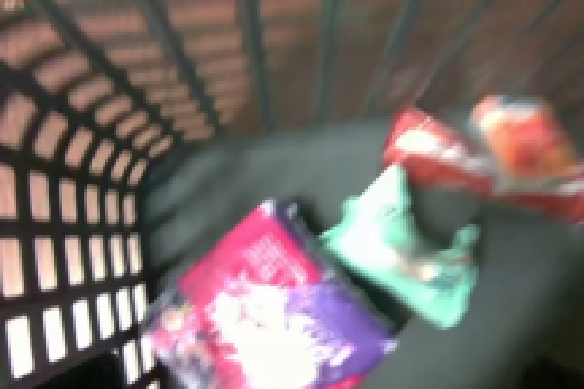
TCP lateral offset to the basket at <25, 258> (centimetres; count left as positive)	14
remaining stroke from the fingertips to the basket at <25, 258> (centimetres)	10
